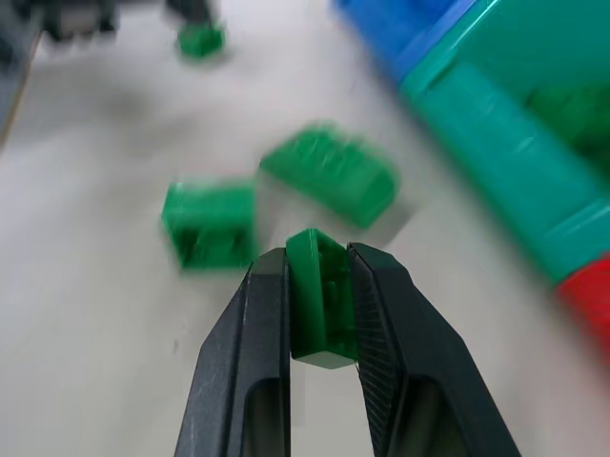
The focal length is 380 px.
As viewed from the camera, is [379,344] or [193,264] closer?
[379,344]

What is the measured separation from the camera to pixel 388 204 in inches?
6.73

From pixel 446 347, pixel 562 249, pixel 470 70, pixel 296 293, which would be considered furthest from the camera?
pixel 470 70

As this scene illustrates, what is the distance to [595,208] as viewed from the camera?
0.379 feet

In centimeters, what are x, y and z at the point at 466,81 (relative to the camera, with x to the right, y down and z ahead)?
(6.9, -6.1, 15.7)

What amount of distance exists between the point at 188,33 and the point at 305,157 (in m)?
0.150

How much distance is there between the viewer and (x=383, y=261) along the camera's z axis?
81 mm

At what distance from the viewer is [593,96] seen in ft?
0.606

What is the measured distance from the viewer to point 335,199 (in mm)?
164

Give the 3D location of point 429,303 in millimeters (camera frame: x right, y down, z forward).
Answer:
(24, 14, 70)

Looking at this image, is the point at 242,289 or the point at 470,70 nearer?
the point at 242,289

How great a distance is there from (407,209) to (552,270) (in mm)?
62

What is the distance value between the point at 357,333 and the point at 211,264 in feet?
0.271

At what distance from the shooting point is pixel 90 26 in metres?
0.195

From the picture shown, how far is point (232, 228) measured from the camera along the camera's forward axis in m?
0.137

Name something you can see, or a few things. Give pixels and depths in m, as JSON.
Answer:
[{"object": "small green block", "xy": [319, 303], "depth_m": 0.083}]

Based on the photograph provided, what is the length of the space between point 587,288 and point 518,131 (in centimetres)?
5.9

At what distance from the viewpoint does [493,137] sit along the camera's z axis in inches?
5.68
